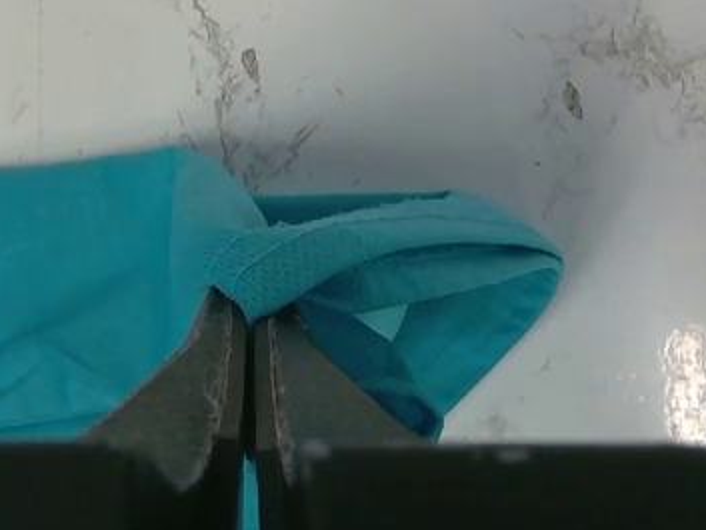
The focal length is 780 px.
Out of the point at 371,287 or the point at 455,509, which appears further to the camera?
the point at 371,287

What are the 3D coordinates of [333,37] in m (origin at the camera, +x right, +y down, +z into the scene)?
(-0.008, -0.092, 0.309)

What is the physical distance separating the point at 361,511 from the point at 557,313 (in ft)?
0.870

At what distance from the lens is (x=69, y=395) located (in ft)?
1.111

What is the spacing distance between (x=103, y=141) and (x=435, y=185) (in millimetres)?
153

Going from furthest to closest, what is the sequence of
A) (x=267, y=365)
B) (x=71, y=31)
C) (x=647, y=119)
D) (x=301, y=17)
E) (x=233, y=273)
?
(x=71, y=31), (x=301, y=17), (x=647, y=119), (x=233, y=273), (x=267, y=365)

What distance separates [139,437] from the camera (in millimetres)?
79

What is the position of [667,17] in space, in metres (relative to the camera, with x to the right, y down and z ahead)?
(0.107, -0.085, 0.273)

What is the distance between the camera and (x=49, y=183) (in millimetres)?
347

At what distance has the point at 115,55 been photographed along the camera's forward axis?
341mm

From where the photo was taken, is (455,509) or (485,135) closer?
(455,509)

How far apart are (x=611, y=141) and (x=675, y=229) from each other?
0.119 feet

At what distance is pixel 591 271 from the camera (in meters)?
0.285

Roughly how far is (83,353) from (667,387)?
0.231 meters

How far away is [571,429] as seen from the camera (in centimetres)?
29.0

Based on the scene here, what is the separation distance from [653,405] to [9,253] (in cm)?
27.3

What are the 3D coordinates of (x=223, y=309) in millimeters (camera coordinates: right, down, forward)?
(-21, 7, 125)

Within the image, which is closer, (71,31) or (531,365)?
(531,365)

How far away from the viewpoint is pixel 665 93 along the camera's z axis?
0.275m

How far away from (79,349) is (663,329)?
233 millimetres

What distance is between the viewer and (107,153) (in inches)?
13.52

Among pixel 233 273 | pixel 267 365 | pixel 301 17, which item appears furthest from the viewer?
pixel 301 17

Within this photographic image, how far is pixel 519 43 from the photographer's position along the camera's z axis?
288 mm
